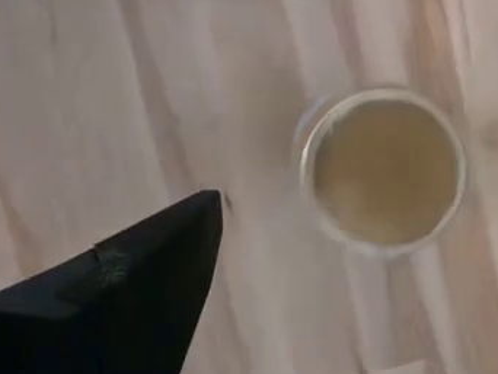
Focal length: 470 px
Operator: how wide would u say the tan-lidded jar at (379, 154) is
[a] 58 mm
[b] 147 mm
[c] 92 mm
Robot: [a] 58 mm
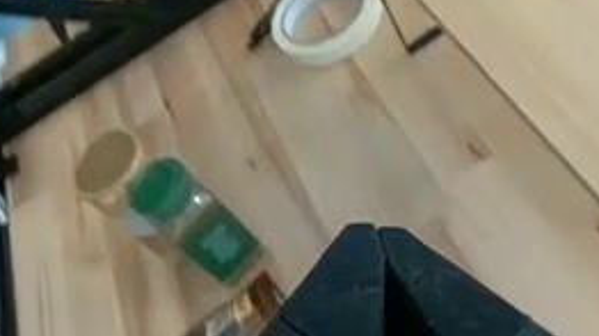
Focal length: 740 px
Operator: how wide would u say the jar at (174, 204) is
[a] 127 mm
[b] 86 mm
[c] 58 mm
[d] 40 mm
Robot: [d] 40 mm
